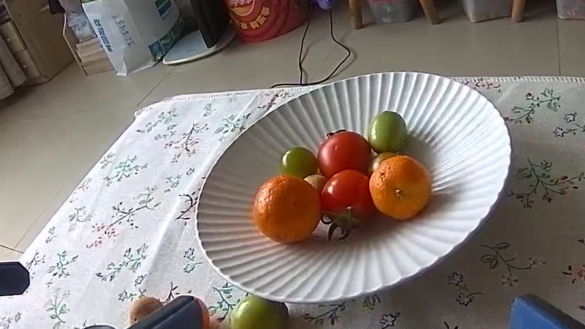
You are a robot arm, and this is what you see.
Reading the photo row by row from the top, which of the orange seen at x=398, y=186 or the light green round fruit seen at x=256, y=316 would you reach first? -> the orange
Exchanging the light green round fruit seen at x=256, y=316 with the red tomato seen at x=344, y=151, does the red tomato seen at x=344, y=151 travel toward the image's left or right side? -> left
If a laser pointer held at the light green round fruit seen at x=256, y=316 put its dot on the orange seen at x=398, y=186, in which direction across the image was it shining, right or left? -> right
